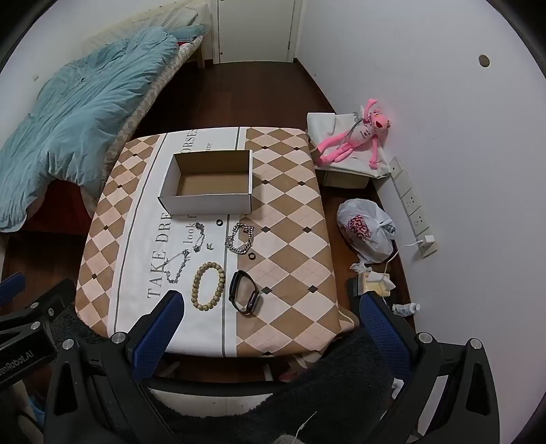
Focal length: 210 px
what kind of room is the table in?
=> It looks like a bedroom, with a bed beside the table and a dark floor.
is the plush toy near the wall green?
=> No, it's pink.
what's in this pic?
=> A top-down view of a table with an open cardboard box and several bracelet-like items, with black robot arms at the edges and a bed nearby.
Straight-line distance, pixel (x=310, y=251) to the open empty cardboard box located at (x=208, y=182) in millimetres?
=> Straight line: 270 mm.
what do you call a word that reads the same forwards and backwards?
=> It's called a palindrome.
